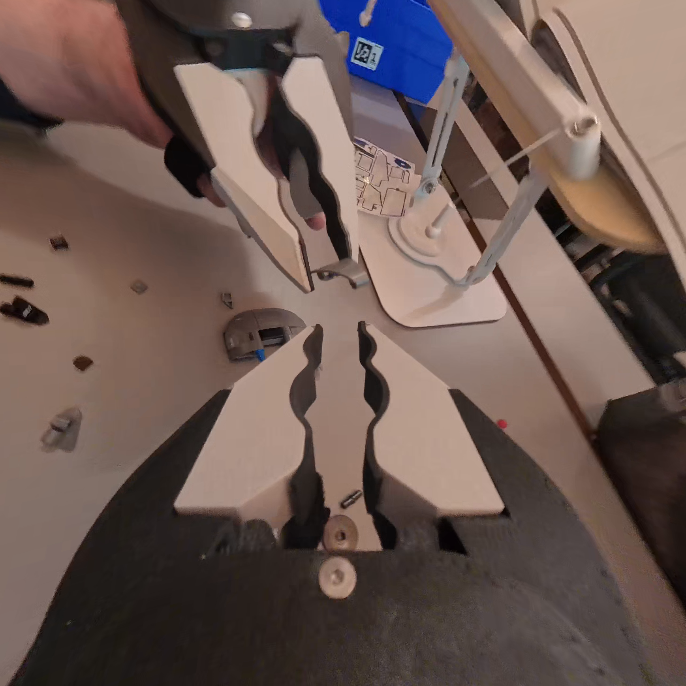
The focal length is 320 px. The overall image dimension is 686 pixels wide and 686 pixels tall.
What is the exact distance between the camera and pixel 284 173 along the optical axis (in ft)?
0.648

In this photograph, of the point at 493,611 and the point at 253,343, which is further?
the point at 253,343

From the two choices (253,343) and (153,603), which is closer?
(153,603)

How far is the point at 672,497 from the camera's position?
0.267 meters

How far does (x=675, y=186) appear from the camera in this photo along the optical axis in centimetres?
15.7

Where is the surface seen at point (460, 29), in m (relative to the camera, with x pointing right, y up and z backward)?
(0.087, 0.234, -0.252)

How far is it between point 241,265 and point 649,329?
4.013 ft

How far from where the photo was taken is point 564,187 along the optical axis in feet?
0.620

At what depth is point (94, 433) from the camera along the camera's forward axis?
0.596 ft

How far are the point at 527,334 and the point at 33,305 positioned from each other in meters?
0.440

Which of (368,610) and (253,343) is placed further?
(253,343)

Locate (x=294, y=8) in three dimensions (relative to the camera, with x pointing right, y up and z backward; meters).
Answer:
(-0.022, 0.152, -0.153)

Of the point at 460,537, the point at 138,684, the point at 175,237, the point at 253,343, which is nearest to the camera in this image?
the point at 138,684

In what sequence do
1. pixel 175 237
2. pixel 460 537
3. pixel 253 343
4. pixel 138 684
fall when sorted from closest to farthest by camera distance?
pixel 138 684 → pixel 460 537 → pixel 253 343 → pixel 175 237

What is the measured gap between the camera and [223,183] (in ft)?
0.459

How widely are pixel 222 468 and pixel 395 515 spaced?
4.0 cm

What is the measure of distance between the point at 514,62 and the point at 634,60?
0.198 feet

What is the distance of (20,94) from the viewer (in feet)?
0.673

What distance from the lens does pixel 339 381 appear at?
255 mm

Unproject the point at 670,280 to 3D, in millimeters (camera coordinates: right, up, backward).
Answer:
(916, 170, -912)

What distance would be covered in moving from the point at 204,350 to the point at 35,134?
23.0 cm

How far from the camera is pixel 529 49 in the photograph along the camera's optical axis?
0.196 meters
